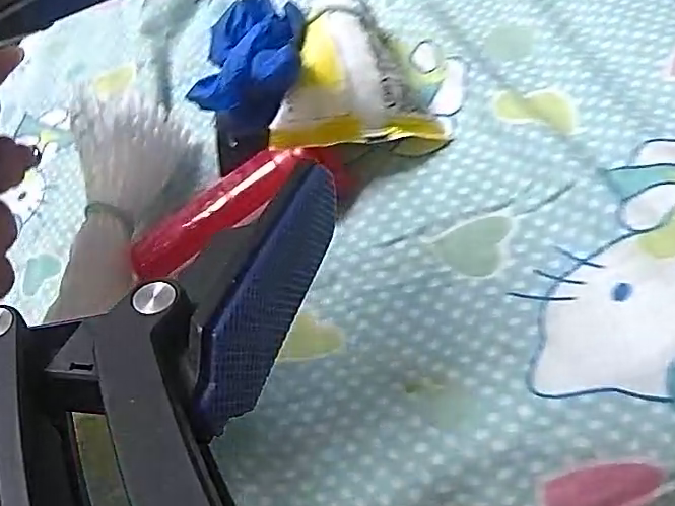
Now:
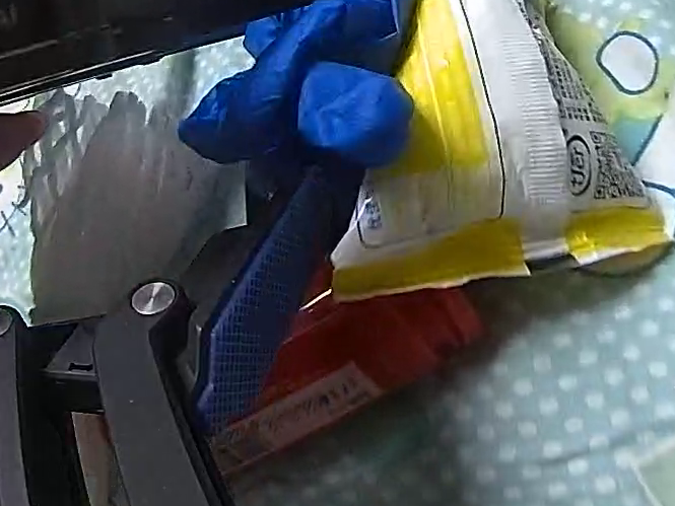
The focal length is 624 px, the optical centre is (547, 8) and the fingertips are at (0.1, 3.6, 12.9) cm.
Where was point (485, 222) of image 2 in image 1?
[343, 116]
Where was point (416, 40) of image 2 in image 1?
[305, 39]
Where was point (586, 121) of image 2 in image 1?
[393, 73]
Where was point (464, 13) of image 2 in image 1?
[330, 25]
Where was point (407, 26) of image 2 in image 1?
[300, 35]
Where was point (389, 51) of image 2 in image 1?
[292, 44]
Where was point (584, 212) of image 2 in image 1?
[394, 117]
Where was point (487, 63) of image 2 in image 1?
[341, 45]
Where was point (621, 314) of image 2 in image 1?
[421, 173]
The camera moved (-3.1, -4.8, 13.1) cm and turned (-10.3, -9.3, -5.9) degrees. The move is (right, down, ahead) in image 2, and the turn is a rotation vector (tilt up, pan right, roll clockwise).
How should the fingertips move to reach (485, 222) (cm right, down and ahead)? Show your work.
Same point in image 1: (343, 116)
Lens distortion: small
Without the rotation = (343, 116) rotated by (10.3, 9.3, 5.9) degrees = (448, -15)
Shift in y = -15 - 222 = -237 px
Pixels from centre = -15 - 8 = -23 px
Depth = (focal length * move down - pixels from centre * move ahead) / shift = (624 * (-4.8) - (-23) * 13.1) / (-237) = (-2995.2 - (-301.3)) / (-237) = -2693.9 / (-237) = 11.4 cm
Right of the camera: about -1.2 cm
Down from the camera: about 4.1 cm
Offset = (right, down, depth) - fingertips = (-1.2, 4.1, 11.4) - (0.1, 3.6, 12.9) = (-1.3, 0.5, -1.5) cm
Would the fingertips close on that exact spot? yes
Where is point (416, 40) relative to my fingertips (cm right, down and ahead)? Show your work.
Same point in image 1: (305, 39)
Lens distortion: small
Without the rotation = (305, 39) rotated by (10.3, 9.3, 5.9) degrees = (418, -92)
Shift in y = -92 - 40 = -132 px
Pixels from centre = -92 - 8 = -100 px
Depth = (focal length * move down - pixels from centre * move ahead) / shift = (624 * (-4.8) - (-100) * 13.1) / (-132) = (-2995.2 - (-1310)) / (-132) = -1685.2 / (-132) = 12.8 cm
Right of the camera = (x - centre x) * depth / focal length = (416 - 547) * 12.8 / 624 = -2.7 cm
Down from the camera = (y - centre y) * depth / focal length = (40 - 8) * 12.8 / 624 = 0.7 cm
Offset = (right, down, depth) - fingertips = (-2.7, 0.7, 12.8) - (0.1, 3.6, 12.9) = (-2.8, -2.9, -0.1) cm
Would the fingertips close on that exact spot? no
